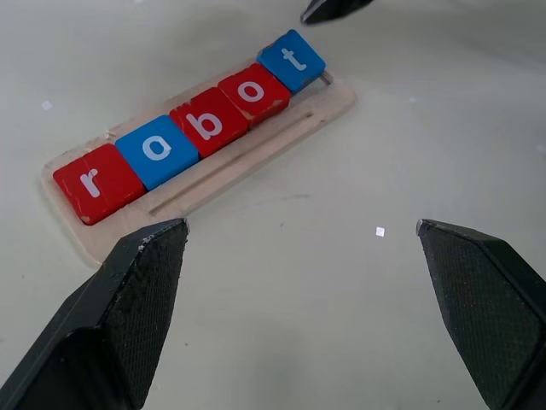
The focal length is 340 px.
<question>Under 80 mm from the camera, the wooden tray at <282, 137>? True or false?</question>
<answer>False</answer>
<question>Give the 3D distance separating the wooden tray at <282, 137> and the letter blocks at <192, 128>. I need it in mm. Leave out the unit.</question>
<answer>48</answer>
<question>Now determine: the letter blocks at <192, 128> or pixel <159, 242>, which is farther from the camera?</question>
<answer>letter blocks at <192, 128></answer>
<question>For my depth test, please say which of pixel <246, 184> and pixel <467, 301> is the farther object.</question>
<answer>pixel <246, 184></answer>
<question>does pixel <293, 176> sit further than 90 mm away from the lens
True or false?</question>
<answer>True</answer>
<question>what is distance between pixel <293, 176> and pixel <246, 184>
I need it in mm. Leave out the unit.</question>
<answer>25</answer>
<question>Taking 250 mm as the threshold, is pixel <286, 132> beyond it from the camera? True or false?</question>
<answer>False</answer>
